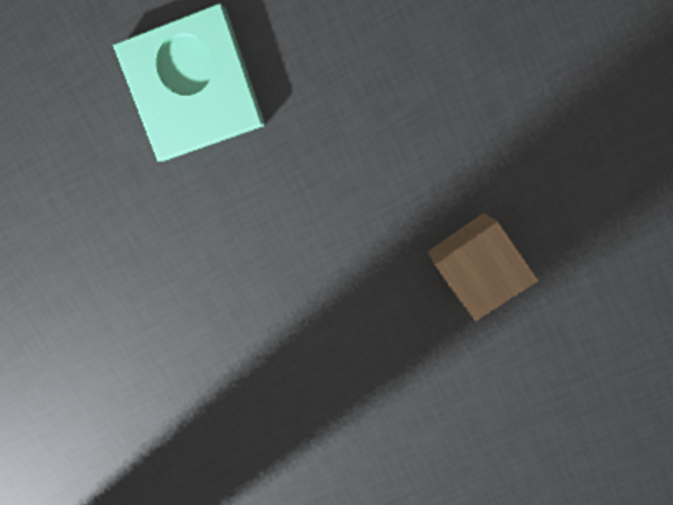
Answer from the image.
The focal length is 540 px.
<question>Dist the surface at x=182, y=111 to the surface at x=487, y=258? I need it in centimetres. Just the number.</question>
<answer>17.5</answer>
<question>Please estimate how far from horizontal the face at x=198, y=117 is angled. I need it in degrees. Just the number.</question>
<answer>0</answer>
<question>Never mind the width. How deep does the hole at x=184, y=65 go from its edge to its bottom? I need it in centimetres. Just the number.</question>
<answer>0.5</answer>
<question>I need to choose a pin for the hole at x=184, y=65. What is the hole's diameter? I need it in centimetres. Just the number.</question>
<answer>3.0</answer>
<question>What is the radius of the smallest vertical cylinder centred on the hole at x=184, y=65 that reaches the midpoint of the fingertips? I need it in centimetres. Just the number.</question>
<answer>17.4</answer>
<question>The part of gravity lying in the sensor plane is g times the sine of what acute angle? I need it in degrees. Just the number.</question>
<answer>11</answer>
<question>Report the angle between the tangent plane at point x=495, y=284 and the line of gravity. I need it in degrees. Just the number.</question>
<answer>90</answer>
